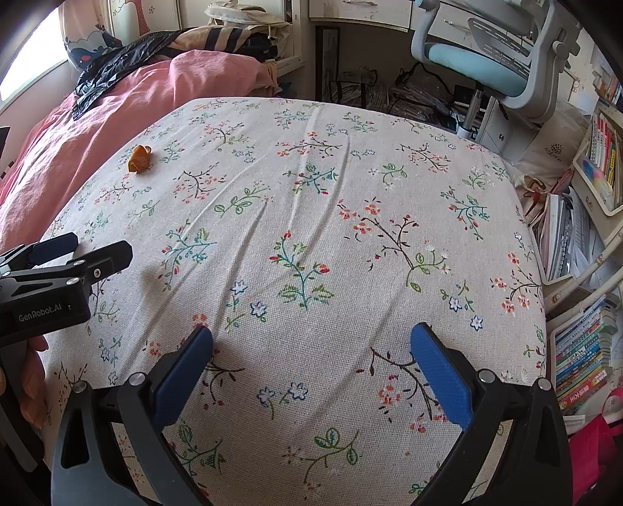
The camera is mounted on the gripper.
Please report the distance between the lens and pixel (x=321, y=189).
About 0.170 m
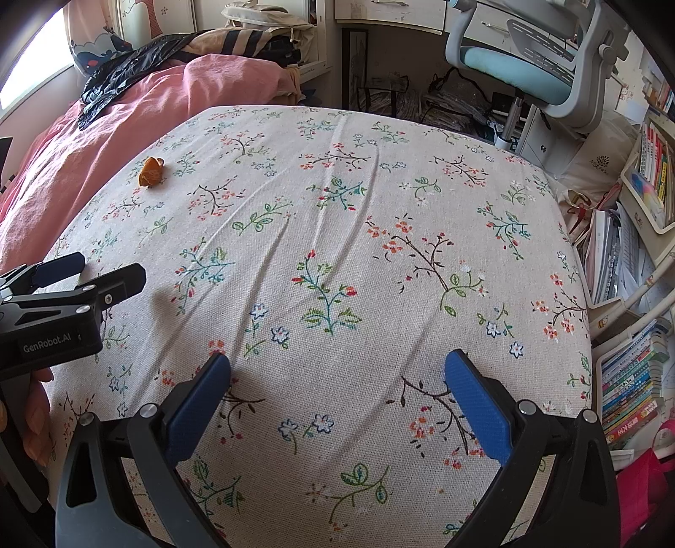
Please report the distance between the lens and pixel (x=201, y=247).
About 0.152 m
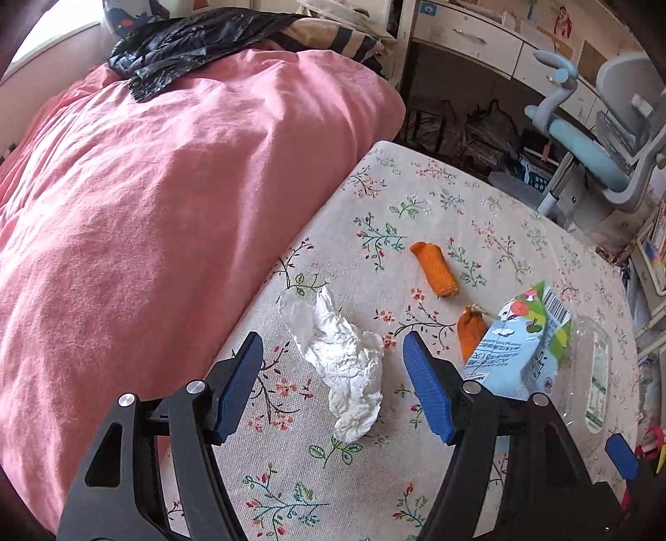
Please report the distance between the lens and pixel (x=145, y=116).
About 0.203 m
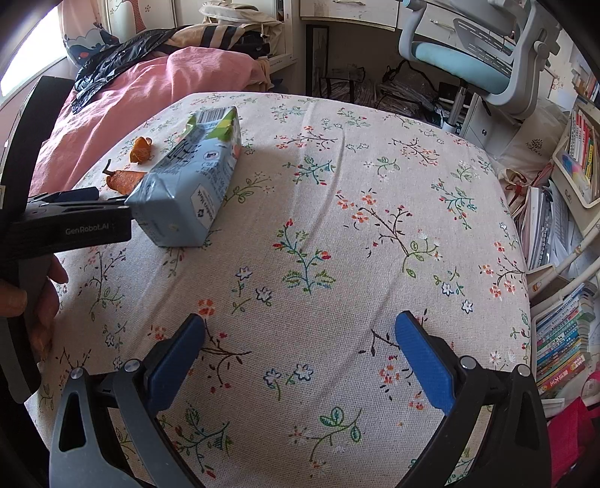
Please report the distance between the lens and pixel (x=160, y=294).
About 0.119 m
